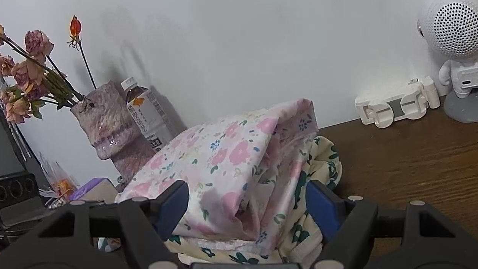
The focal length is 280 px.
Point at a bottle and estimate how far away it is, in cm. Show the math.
Pixel: (145, 109)
Endpoints: (134, 120), (159, 104)
Span in pixels = √((159 − 134)² + (120 − 104)²) = 30 px
Actual span ≈ 5.9 cm
Depth = focal length × actual span ÷ span in pixels = 280 × 5.9 ÷ 30 = 55.1 cm
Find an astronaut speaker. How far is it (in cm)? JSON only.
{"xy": [456, 23], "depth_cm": 18.9}
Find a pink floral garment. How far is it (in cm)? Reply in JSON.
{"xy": [240, 165], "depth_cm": 16.9}
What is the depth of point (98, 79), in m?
0.703
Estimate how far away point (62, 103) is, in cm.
60.1
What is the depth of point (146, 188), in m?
0.232
